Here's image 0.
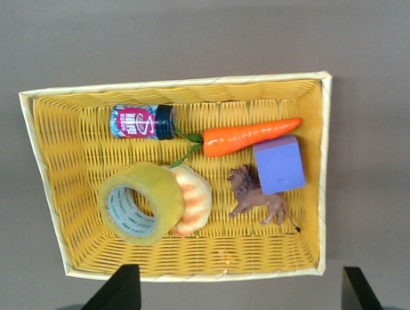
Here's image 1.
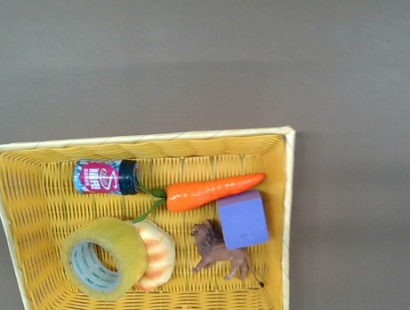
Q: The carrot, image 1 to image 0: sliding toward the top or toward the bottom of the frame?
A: Toward the top.
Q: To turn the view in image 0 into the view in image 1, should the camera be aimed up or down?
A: Up.
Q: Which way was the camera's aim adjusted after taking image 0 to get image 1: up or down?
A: Up.
